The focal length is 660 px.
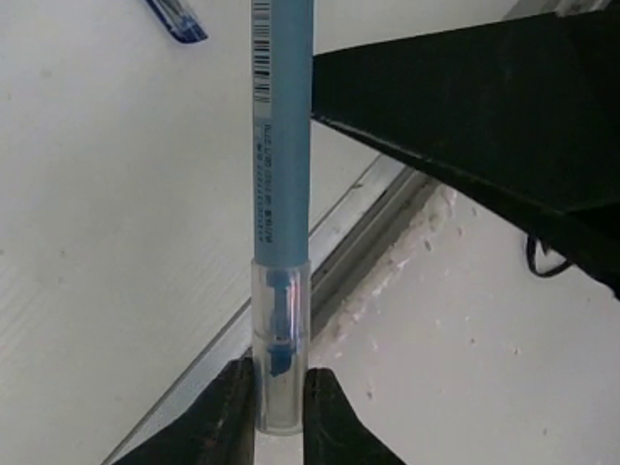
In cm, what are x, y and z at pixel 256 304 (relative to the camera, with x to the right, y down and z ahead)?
(-1.1, 1.5, 13.6)

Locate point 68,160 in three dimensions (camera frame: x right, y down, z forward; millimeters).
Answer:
(-98, -29, 270)

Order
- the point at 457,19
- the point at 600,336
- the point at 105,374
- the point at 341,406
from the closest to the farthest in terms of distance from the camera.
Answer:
the point at 341,406
the point at 105,374
the point at 457,19
the point at 600,336

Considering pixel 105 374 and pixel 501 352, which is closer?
pixel 105 374

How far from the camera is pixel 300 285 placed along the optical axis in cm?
13.5

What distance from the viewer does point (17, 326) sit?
0.268m

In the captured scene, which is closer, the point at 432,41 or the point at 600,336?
the point at 432,41

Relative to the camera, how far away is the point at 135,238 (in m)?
0.294

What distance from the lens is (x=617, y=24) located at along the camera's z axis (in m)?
0.149

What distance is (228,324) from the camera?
0.336 meters

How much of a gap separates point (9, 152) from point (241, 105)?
0.107 m

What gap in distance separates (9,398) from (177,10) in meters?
0.177

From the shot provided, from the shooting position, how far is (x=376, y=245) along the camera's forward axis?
0.397 metres

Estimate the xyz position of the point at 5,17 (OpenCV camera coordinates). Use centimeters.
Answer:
(-11.1, -7.8, 24.6)

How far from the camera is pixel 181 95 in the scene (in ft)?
0.968

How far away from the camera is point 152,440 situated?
0.095 m

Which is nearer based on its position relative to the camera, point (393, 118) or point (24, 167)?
point (393, 118)

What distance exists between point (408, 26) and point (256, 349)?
0.279 metres

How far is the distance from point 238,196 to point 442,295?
18.1cm

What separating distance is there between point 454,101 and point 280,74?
0.041 metres

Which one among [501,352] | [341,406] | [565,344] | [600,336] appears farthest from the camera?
[600,336]

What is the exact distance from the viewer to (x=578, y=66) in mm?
144

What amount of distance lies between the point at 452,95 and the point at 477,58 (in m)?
0.012
